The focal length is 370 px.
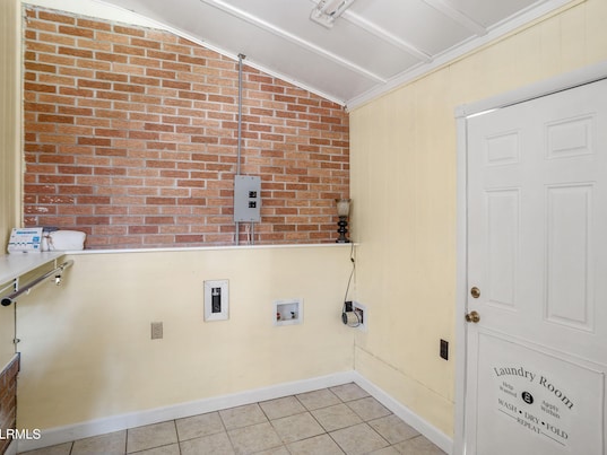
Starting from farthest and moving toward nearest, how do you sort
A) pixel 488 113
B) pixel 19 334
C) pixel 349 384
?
pixel 349 384, pixel 19 334, pixel 488 113

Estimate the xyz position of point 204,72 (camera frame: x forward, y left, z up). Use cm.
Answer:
(291, 78, 122)

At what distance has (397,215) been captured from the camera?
2.75 metres

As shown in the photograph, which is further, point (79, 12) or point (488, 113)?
point (79, 12)

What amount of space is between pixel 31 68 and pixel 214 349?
7.62ft

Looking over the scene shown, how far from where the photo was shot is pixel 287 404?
9.55ft

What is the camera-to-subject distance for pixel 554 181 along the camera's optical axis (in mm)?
1667

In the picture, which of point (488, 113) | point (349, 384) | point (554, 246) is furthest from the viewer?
point (349, 384)

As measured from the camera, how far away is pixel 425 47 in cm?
225

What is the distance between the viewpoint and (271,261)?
9.93 feet

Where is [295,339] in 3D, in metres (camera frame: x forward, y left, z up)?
(3.11, 0.06, -0.95)

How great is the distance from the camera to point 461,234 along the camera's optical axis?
2.15 metres

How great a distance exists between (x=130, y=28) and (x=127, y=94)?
478mm

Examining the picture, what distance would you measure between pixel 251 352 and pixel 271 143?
1735 millimetres

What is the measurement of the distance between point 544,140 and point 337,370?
96.0 inches

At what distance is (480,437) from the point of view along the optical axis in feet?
6.70

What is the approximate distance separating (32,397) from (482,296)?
2.88 metres

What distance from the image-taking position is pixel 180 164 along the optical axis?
2.86m

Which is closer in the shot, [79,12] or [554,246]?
[554,246]

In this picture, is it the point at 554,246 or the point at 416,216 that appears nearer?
the point at 554,246

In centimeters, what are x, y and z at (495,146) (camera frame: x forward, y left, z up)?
(196, -105, 44)

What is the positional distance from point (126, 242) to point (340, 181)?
6.06ft

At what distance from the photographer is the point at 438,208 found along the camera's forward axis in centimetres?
236
